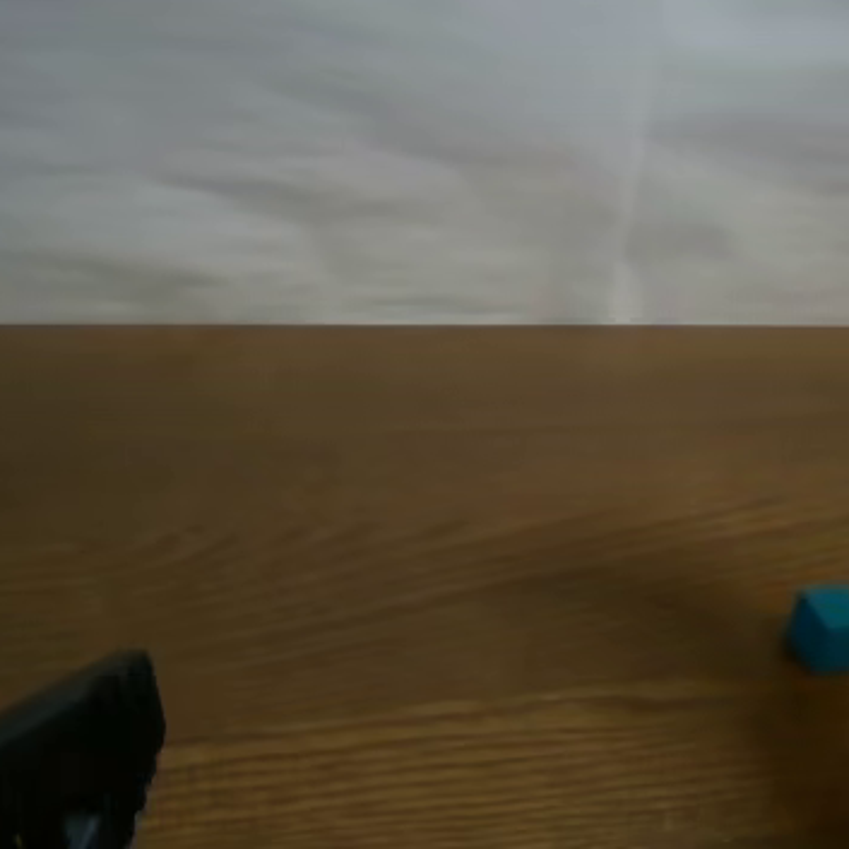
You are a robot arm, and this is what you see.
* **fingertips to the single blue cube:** 284 mm
